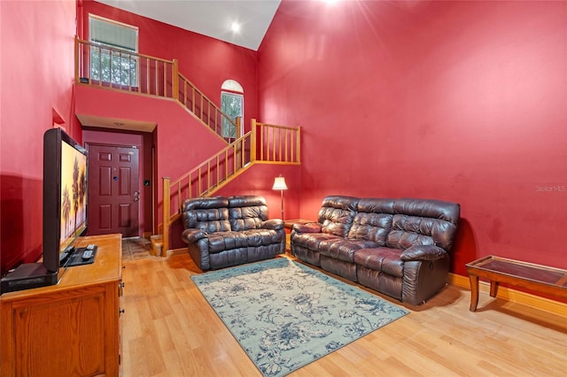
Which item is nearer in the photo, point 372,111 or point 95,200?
point 372,111

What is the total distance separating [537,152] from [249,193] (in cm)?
407

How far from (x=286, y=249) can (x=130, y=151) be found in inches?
156

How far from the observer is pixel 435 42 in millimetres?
3361

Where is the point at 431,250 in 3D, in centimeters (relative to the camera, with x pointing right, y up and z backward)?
(147, -61, -264)

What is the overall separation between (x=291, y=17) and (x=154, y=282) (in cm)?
602

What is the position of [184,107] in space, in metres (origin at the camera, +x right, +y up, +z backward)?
(-1.93, 1.58, -5.18)

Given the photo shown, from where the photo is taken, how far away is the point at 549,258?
8.26 ft

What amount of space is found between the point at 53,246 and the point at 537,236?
3.89m

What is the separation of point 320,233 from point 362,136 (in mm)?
1721

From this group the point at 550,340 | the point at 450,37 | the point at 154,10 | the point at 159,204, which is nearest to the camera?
the point at 550,340

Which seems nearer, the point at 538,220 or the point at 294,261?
the point at 538,220

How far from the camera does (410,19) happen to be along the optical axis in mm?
3627

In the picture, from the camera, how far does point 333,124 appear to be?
16.0 ft

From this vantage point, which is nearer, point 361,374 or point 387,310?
point 361,374

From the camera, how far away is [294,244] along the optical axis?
158 inches

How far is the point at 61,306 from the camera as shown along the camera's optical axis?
1.39 meters

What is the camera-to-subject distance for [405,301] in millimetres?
2600

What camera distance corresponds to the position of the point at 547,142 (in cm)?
253

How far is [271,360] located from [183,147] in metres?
4.36

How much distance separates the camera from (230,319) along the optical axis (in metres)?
2.34

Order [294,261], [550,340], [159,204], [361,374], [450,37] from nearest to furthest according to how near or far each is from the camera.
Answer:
[361,374] < [550,340] < [450,37] < [294,261] < [159,204]

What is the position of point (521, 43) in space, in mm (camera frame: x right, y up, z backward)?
(2392, 1457, -2672)
